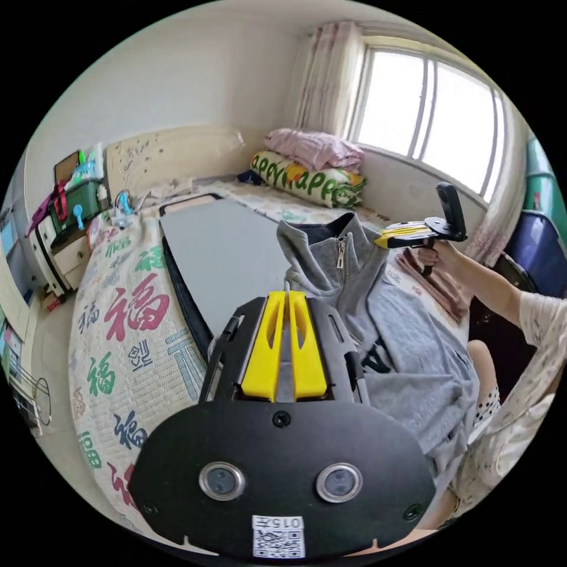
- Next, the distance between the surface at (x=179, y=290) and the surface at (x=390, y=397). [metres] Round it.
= 0.84
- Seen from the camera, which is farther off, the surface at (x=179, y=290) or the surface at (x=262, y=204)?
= surface at (x=262, y=204)
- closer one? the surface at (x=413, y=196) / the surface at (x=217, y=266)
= surface at (x=217, y=266)
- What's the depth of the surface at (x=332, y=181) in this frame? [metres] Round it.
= 1.48
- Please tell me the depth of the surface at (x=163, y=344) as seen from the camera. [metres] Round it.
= 0.44
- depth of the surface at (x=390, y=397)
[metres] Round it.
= 0.37
